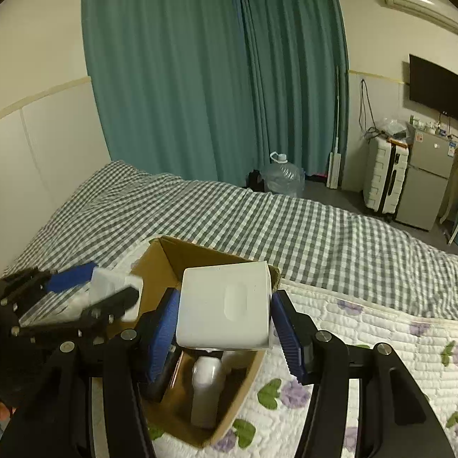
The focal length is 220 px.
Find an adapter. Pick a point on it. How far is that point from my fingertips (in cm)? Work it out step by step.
Where the fingertips would meet: at (227, 296), depth: about 12.9 cm
Adapter: at (225, 308), depth: about 10.3 cm
Forward = object depth - fingertip depth = 10.3 - 12.9 = -2.6 cm
Right of the fingertips: about -0.1 cm
Down from the fingertips: about -0.1 cm
Total distance = sqrt(forward^2 + right^2 + down^2) = sqrt((-2.6)^2 + (-0.1)^2 + (-0.1)^2) = 2.6 cm
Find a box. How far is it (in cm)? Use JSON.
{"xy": [170, 261], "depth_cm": 33.9}
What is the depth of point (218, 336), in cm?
9.8
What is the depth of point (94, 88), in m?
0.658
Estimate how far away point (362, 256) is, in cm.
33.3
